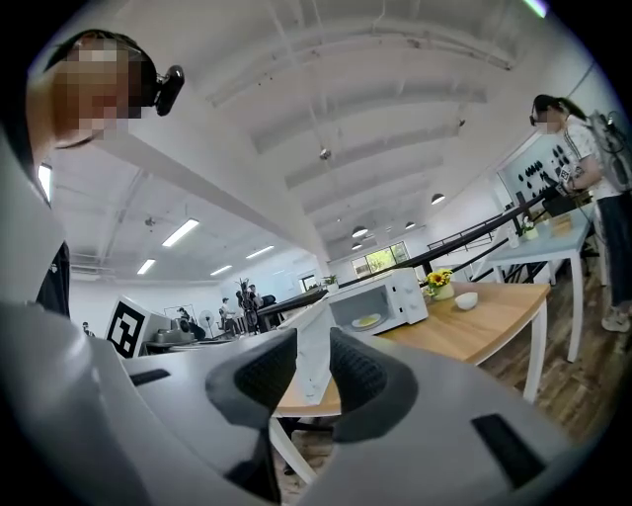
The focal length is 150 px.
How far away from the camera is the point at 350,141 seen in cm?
275.6

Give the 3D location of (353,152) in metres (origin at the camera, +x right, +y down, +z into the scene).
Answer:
(0.906, -2.496, 3.092)

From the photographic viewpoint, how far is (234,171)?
4.783 feet

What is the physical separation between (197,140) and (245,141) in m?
1.213

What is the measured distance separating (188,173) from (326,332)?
4.693ft

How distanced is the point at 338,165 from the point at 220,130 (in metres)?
2.804

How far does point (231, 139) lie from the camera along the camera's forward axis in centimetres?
148.8

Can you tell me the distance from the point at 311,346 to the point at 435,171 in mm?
6770

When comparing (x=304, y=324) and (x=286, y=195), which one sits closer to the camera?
(x=304, y=324)

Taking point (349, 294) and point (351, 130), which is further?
point (351, 130)

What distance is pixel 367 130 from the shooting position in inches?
99.54

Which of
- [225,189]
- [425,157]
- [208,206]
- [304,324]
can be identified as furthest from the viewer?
[425,157]

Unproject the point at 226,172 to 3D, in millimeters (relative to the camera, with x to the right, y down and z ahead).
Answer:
(-935, -888, 1311)

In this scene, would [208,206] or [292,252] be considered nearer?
[208,206]

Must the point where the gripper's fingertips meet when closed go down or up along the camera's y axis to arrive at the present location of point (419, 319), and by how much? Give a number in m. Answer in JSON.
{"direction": "down", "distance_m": 0.227}

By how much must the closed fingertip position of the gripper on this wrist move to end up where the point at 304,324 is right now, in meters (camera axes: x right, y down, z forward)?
(-0.025, 0.151, 0.315)

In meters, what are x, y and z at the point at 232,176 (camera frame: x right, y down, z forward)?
(-0.918, -0.891, 1.411)

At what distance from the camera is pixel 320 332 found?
1.646ft

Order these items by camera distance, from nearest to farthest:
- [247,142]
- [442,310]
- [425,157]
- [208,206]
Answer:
1. [442,310]
2. [247,142]
3. [208,206]
4. [425,157]

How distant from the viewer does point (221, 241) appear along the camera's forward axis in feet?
13.425

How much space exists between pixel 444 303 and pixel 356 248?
534.3 centimetres

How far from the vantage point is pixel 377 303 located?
2.600ft

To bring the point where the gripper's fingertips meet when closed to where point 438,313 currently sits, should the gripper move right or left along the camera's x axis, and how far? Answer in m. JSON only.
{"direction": "right", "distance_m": 0.576}

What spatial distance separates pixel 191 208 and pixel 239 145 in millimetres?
1975

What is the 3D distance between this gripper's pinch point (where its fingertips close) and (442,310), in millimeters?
771

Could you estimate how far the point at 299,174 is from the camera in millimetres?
3299

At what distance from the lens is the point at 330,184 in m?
3.932
